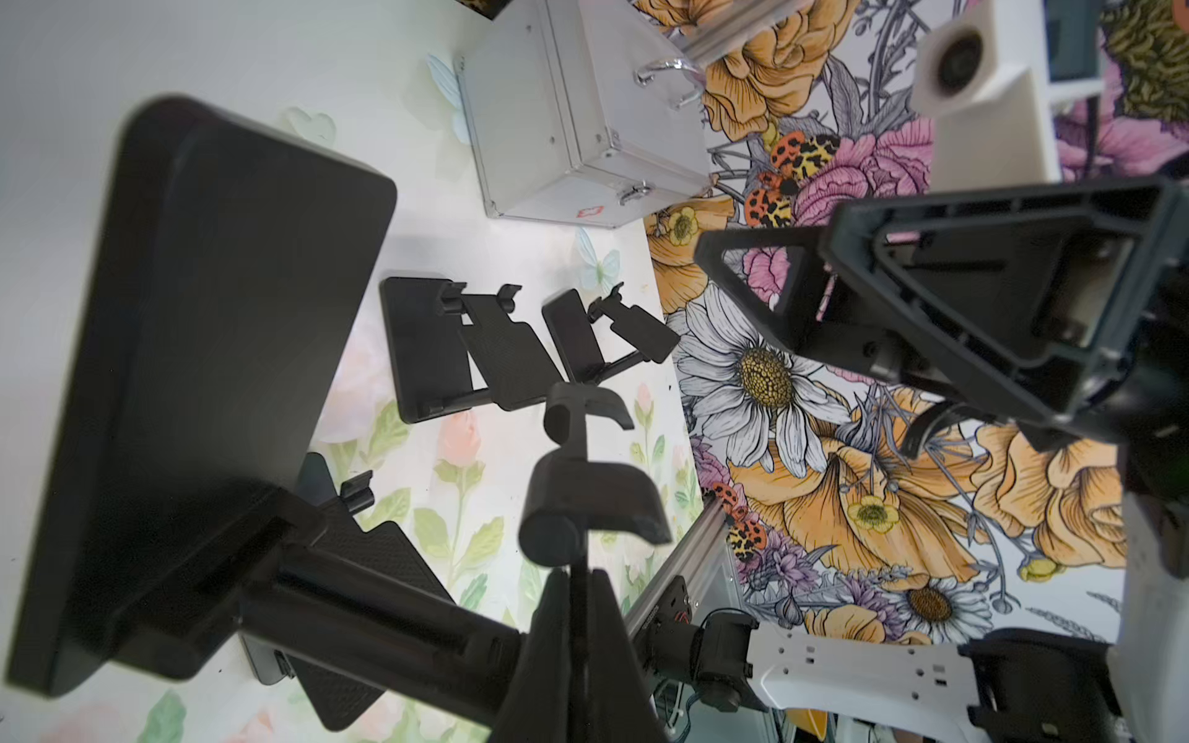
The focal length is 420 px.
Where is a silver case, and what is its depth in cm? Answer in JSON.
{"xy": [578, 117], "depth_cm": 36.6}
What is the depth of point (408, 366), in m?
0.35
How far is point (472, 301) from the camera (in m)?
0.31
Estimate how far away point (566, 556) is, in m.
0.08
